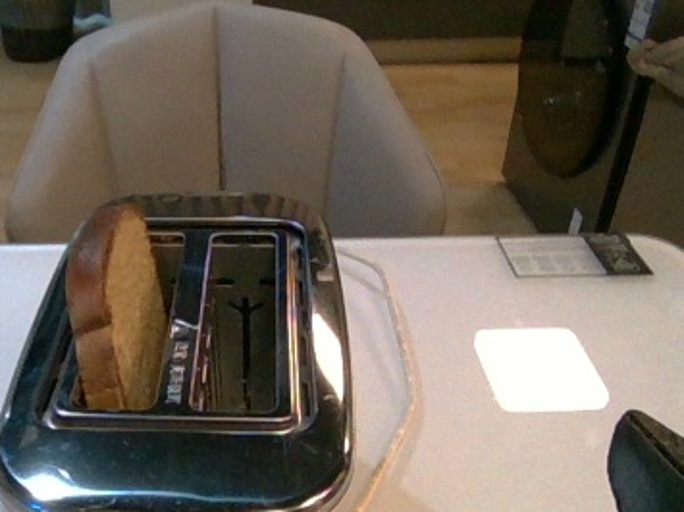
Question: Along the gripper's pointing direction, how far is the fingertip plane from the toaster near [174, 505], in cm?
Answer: 12.3

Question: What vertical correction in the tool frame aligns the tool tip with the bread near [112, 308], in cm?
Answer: down: 11.9

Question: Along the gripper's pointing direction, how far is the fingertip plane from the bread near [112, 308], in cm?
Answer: 20.9

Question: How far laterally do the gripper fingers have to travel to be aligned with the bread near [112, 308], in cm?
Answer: left: 6.0

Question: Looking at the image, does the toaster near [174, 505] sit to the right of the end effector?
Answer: No

